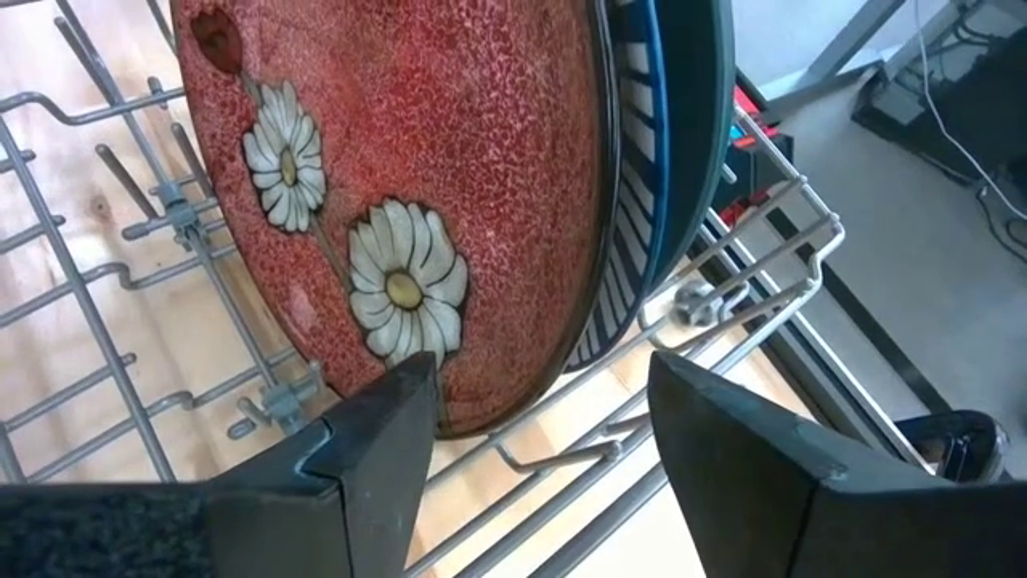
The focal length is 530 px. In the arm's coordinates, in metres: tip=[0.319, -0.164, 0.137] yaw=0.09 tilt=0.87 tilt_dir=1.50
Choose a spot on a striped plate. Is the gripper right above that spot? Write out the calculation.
Striped plate: pixel (629, 240)
Going straight down, the gripper lands at: (519, 422)
Gap right in the image ~ 0.011 m
Gap up in the image ~ 0.025 m
Image right, in the arm's axes = (cos(yaw), sin(yaw)) = (cos(0.09), sin(0.09)) = (0.996, 0.090)
Image up, in the arm's axes = (-sin(yaw), cos(yaw)) = (-0.090, 0.996)
Move = gap right * image right + gap up * image up = 0.011 * (0.996, 0.090) + 0.025 * (-0.090, 0.996) = (0.009, 0.026) m
Goal = tip + move = (0.319, -0.164) + (0.009, 0.026) = (0.328, -0.138) m
Distance to move = sqrt(0.009**2 + 0.026**2) = 0.028 m
Lined up (within 0.02 m)? 0.028 >= 0.02, so no
